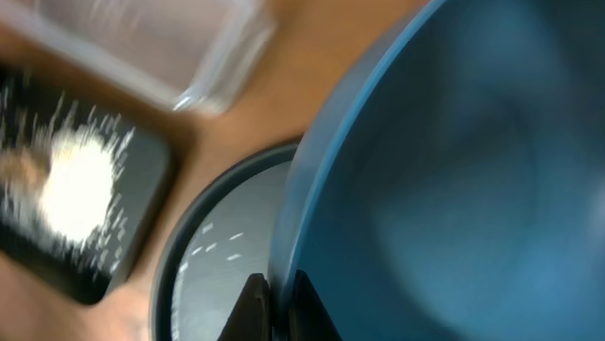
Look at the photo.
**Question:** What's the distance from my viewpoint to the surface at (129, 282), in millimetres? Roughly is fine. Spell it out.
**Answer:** Three hundred eighty-three millimetres.

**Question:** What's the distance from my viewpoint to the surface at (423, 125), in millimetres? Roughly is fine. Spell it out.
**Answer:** One hundred eighteen millimetres.

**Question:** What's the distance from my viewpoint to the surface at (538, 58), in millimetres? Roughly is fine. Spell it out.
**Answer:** One hundred twenty-five millimetres.

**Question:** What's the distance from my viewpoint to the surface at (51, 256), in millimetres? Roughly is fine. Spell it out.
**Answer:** Three hundred ninety-four millimetres.

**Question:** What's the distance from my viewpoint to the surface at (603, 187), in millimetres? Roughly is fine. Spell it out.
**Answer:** One hundred forty-four millimetres.

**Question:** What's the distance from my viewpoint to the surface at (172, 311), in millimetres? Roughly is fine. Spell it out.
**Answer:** Three hundred sixty-eight millimetres.

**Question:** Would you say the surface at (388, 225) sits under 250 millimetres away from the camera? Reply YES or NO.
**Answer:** YES.

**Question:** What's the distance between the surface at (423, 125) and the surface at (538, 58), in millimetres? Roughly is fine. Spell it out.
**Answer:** Forty-seven millimetres.

